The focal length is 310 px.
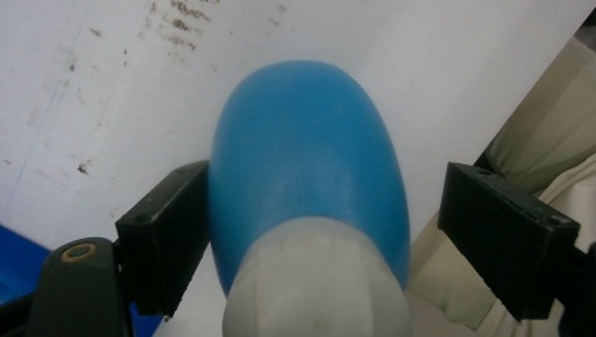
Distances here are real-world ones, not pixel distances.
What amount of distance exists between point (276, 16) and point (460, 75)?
0.14 metres

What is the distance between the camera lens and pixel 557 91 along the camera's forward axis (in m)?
0.33

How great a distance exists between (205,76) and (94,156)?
108mm

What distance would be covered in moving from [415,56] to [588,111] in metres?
0.26

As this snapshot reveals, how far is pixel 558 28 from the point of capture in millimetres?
212

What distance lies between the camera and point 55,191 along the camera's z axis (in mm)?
240

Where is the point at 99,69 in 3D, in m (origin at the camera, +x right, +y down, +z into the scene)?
(-0.143, -0.071, 0.218)

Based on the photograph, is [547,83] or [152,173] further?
[547,83]

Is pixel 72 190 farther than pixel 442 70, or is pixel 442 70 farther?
pixel 72 190

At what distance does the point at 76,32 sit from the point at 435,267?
17.33 inches

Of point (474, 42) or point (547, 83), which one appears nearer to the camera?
point (474, 42)

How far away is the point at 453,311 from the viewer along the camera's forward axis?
0.40 meters

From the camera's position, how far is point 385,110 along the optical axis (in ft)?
0.74

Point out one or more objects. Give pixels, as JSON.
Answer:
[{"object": "bottle", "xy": [309, 162]}]

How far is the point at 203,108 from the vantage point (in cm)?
22.5

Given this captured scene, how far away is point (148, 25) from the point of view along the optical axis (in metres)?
0.21

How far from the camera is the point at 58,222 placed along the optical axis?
0.25 meters

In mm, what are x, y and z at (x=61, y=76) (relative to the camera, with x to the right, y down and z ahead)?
(-171, -67, 219)
